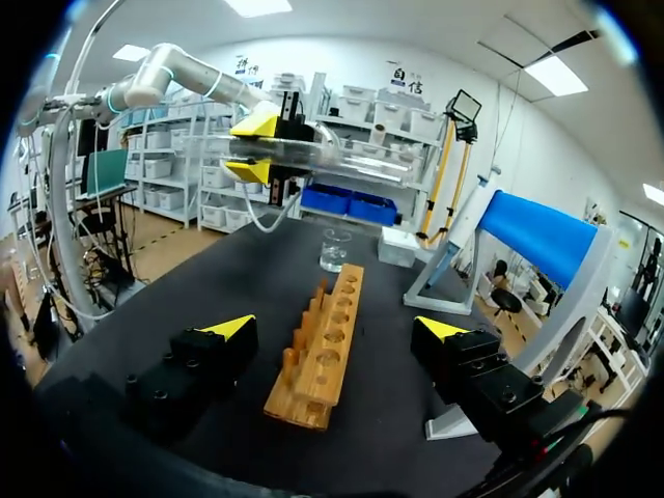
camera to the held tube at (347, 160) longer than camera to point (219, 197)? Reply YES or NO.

NO

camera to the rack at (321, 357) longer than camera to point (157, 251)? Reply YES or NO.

NO

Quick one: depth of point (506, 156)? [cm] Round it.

Looks like 192 cm.

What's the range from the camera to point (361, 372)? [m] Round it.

It's about 0.25 m away.

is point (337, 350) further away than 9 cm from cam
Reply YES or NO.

YES

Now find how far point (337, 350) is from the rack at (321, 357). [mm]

About 17 mm.

